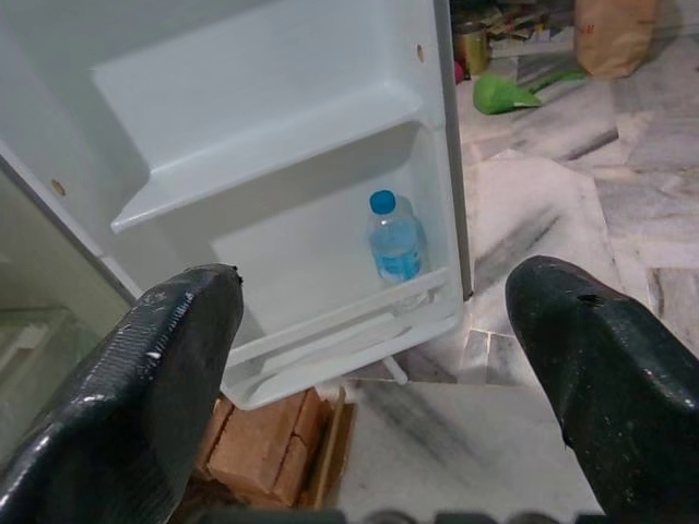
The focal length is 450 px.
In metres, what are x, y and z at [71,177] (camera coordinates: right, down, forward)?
(-0.237, -0.069, 0.375)

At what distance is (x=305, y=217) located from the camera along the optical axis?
1.766ft

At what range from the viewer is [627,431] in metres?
0.07

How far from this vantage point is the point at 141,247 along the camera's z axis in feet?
1.46

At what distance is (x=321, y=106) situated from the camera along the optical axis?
0.45 m

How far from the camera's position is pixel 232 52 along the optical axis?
39.9 centimetres

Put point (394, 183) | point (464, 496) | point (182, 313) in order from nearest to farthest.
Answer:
point (182, 313), point (394, 183), point (464, 496)

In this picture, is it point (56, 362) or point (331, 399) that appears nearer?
point (56, 362)

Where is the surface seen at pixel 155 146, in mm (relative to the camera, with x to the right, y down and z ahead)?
(-192, -110, 433)

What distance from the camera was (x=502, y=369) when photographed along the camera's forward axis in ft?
2.95

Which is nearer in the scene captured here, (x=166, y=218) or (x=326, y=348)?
(x=166, y=218)

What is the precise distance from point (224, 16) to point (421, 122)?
0.646 ft

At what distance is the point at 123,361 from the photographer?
2.37 inches

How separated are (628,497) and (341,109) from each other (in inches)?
16.85

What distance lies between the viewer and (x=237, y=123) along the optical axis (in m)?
0.44

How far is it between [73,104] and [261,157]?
0.16 m

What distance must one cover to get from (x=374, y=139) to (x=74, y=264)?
368 millimetres
